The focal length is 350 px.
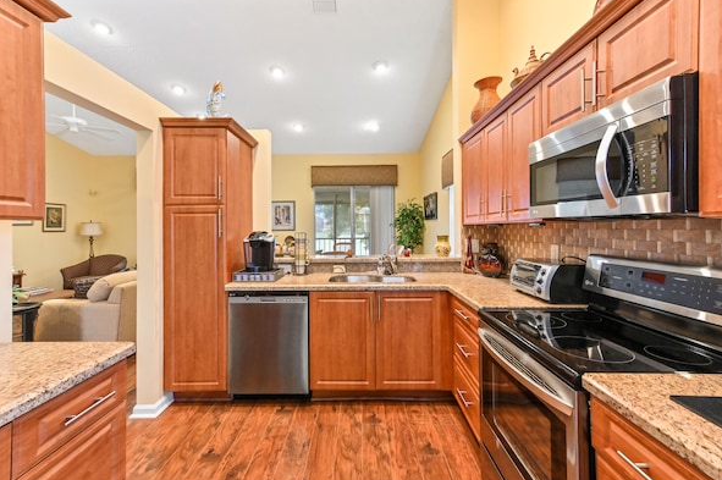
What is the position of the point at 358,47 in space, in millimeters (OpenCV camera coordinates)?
(-36, -2306, 4253)

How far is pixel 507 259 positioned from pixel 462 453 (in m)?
1.55

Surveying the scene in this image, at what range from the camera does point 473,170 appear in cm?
287

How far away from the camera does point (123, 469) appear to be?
1.26 meters

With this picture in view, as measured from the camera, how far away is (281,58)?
4449 millimetres

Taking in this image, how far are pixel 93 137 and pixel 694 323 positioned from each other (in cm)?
810

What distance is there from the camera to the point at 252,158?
338 cm

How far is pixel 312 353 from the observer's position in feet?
8.48

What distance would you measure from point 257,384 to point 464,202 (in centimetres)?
223

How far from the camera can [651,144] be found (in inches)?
44.9

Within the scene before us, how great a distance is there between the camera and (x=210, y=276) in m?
2.59

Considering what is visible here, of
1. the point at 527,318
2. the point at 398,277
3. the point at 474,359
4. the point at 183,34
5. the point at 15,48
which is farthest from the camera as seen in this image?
the point at 183,34

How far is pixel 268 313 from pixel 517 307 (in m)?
1.68

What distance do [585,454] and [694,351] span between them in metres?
0.56

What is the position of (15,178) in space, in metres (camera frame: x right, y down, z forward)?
(-1.15, -0.20, 1.14)

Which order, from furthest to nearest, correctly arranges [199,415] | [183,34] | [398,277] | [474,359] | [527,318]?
[183,34]
[398,277]
[199,415]
[474,359]
[527,318]

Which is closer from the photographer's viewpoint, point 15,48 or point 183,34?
point 15,48

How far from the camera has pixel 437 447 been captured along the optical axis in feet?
6.87

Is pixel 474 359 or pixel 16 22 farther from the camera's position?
pixel 474 359

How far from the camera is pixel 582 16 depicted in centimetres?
213

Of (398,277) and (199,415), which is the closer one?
(199,415)

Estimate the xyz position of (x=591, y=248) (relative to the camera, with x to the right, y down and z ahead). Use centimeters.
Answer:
(126, 5, 197)

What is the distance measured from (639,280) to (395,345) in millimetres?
1553
